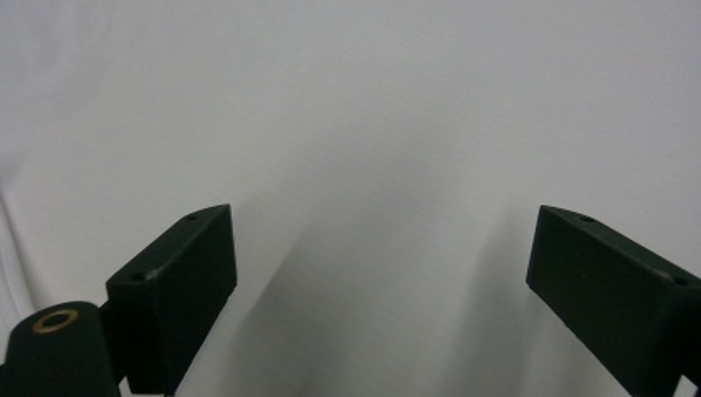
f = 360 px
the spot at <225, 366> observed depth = 13.5 centimeters
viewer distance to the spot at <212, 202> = 15.8 centimeters
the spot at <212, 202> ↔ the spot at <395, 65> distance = 11.0 centimeters
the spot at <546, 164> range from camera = 15.6 centimeters
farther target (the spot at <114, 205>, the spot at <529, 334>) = the spot at <114, 205>
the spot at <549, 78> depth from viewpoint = 17.2 centimeters
